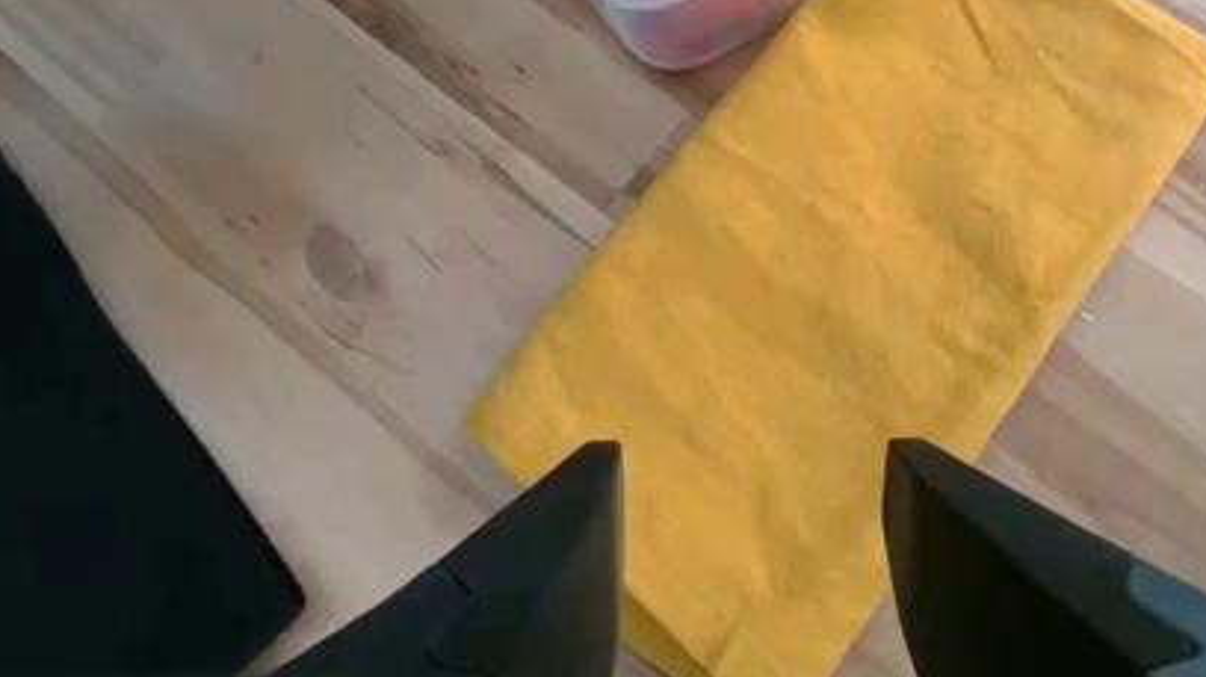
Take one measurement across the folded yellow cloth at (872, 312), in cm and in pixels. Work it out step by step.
Real size ≈ 12.1 cm
Opposite edges: (663, 171), (1010, 406)
Apparent size = √((1010 - 663)² + (406 - 171)²) = 419 px
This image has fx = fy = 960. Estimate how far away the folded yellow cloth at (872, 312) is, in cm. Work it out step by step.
Distance from the camera = focal length · real size / apparent size = 960 · 12.1 / 419 = 27.7 cm
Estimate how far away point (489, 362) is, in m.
0.296
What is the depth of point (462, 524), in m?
0.283
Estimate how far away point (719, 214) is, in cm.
28.6
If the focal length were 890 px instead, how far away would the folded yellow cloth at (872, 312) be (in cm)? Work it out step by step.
Distance from the camera = focal length · real size / apparent size = 890 · 12.1 / 419 = 25.7 cm
